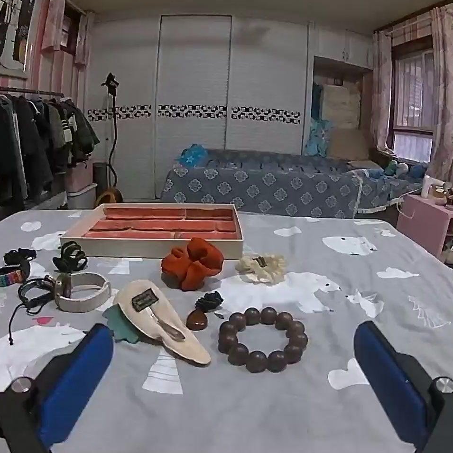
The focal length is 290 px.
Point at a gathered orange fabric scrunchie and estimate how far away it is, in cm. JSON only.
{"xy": [189, 263], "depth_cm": 39.6}
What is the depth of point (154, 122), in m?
3.494
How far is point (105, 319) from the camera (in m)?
0.317
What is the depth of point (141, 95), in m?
3.345
